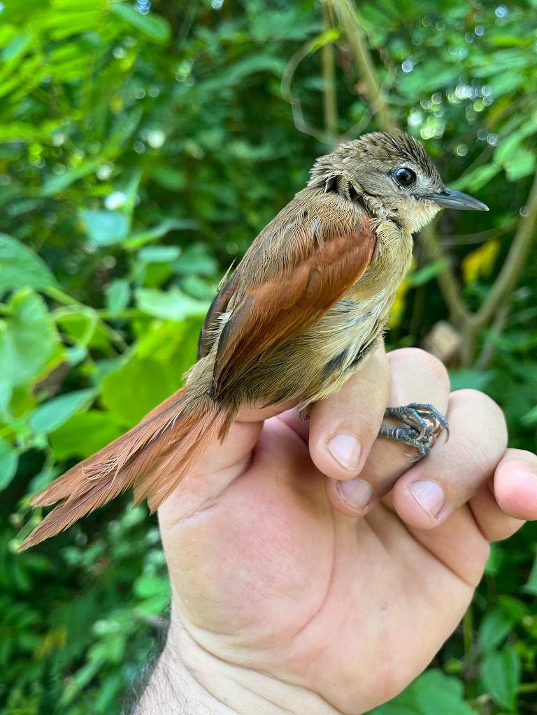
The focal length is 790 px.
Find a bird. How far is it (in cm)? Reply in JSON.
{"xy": [285, 323], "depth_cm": 21.2}
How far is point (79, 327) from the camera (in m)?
0.281
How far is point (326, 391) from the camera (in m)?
0.233
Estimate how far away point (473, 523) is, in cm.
24.4
